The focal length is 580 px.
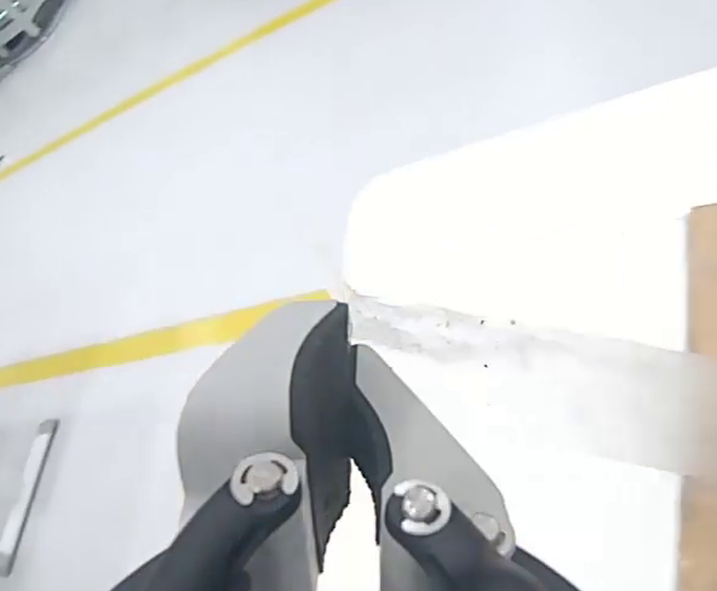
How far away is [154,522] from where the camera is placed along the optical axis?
1.362 metres

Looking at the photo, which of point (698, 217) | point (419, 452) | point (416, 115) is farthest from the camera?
point (416, 115)

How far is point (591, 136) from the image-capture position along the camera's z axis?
0.552 m

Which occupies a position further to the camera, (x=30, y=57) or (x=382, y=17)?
(x=30, y=57)

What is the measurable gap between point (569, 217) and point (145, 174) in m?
2.085

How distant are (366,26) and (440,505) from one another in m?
2.150

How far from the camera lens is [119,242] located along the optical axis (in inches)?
83.76

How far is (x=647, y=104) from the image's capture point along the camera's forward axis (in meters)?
0.537

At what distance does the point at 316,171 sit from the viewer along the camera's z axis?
176.4 cm

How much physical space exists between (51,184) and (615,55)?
242.6 cm

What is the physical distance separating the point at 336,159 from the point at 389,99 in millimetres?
235

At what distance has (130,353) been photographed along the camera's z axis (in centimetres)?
176.1

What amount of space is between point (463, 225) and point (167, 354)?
4.246 ft

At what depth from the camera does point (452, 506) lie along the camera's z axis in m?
0.092

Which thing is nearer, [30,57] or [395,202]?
[395,202]

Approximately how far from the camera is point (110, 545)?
1.391m

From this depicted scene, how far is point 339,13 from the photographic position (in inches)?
84.68

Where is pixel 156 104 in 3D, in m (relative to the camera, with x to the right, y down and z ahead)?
(-0.871, -0.822, 2.547)

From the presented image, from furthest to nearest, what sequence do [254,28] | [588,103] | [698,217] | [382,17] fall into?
[254,28], [382,17], [588,103], [698,217]

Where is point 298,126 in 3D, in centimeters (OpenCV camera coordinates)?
(-19.4, -54.4, 192.4)

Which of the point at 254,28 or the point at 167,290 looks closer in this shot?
the point at 167,290

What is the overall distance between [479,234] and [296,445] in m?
0.483

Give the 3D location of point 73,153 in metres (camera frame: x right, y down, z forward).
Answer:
(-1.354, -0.676, 2.761)
